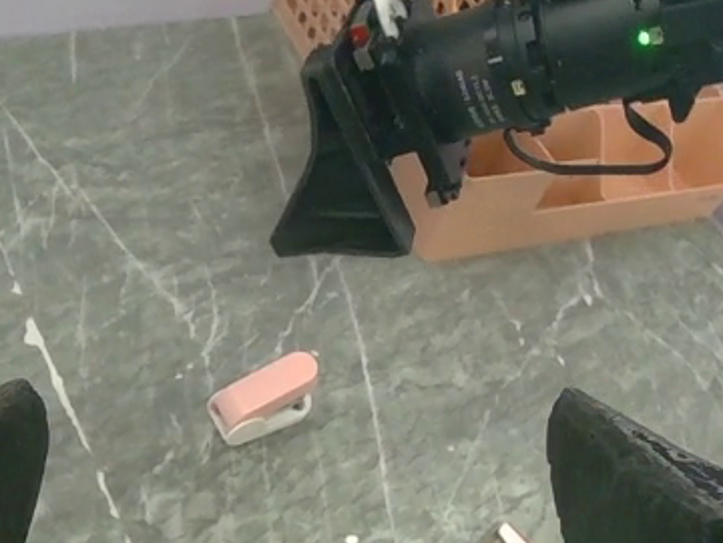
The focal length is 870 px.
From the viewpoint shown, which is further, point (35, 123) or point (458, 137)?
point (35, 123)

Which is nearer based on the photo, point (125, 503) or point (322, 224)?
point (322, 224)

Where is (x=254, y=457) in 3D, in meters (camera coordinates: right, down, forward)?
(-0.064, 0.111, 0.514)

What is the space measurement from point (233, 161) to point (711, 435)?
0.411m

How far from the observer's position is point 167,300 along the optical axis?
22.42 inches

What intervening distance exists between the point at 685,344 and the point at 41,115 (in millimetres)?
529

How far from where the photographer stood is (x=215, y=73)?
2.418 feet

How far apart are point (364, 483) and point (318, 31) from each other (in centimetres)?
41.3

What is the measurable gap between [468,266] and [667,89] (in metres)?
0.329

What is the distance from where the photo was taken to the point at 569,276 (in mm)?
705

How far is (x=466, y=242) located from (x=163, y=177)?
9.16 inches

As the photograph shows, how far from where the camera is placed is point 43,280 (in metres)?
0.550

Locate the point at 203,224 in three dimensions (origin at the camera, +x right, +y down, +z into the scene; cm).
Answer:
(-11.4, -3.4, 62.2)

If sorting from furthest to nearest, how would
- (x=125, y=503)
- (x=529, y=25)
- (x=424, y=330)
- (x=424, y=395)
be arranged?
(x=424, y=330) → (x=424, y=395) → (x=125, y=503) → (x=529, y=25)

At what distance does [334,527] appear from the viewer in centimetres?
50.0

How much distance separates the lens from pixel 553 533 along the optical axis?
54.2 cm

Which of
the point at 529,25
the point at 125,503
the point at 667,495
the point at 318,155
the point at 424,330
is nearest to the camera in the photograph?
the point at 667,495

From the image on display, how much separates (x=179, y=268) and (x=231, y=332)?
0.062 metres

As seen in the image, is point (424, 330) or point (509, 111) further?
point (424, 330)

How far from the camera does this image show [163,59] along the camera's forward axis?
2.393ft

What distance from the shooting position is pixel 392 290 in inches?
25.04

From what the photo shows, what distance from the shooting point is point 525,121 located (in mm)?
384

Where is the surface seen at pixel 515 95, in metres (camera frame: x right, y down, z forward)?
(0.065, -0.075, 0.375)
